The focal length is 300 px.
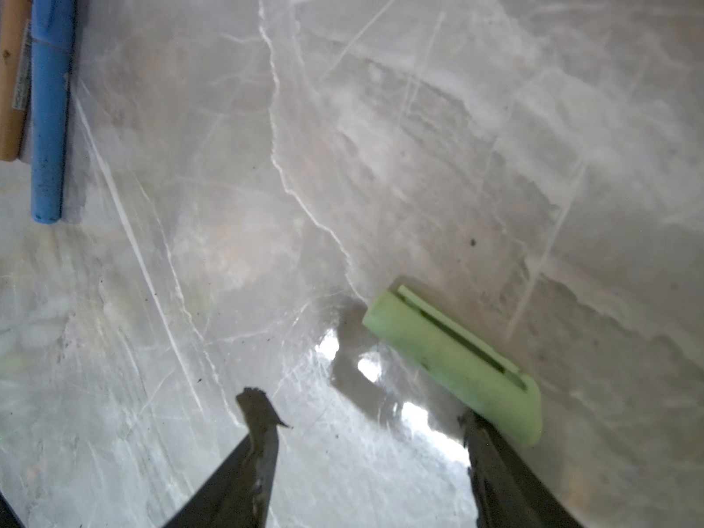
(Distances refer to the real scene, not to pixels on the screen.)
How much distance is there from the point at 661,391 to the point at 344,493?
0.110m

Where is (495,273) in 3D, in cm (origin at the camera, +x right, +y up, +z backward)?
(4.4, -0.3, -8.8)

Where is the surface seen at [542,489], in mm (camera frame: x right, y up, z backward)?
(41, -46, -62)

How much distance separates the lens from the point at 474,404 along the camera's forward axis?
85mm

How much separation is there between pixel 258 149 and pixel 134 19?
0.275 feet

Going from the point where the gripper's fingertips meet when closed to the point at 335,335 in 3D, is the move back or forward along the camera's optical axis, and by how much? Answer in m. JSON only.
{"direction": "forward", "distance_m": 0.018}

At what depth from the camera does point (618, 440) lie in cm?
8.0

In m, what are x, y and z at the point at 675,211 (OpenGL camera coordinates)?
(0.082, 0.012, -0.069)

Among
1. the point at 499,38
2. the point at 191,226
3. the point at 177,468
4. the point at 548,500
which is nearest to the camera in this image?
the point at 548,500

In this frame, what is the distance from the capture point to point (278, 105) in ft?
0.364

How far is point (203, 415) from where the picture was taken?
0.146m

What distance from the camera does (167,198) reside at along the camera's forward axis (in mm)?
138

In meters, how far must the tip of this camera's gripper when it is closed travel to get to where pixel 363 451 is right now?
0.025

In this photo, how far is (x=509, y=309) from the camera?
87 mm

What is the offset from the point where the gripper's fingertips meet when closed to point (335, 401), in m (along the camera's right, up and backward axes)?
(-0.011, 0.000, -0.021)

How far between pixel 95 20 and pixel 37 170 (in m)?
0.074

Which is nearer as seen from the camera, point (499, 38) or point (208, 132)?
point (499, 38)

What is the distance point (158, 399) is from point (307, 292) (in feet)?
0.346

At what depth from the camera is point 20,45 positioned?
0.157m

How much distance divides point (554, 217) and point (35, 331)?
28.1 centimetres

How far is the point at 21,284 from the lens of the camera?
19.6cm

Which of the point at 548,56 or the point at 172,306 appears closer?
the point at 548,56

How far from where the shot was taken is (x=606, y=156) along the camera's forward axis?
7.4 centimetres

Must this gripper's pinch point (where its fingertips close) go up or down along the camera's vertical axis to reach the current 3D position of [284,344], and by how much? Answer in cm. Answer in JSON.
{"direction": "up", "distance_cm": 2.0}

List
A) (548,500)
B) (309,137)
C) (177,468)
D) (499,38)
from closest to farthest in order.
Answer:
(548,500) → (499,38) → (309,137) → (177,468)

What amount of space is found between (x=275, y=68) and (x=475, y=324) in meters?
0.109
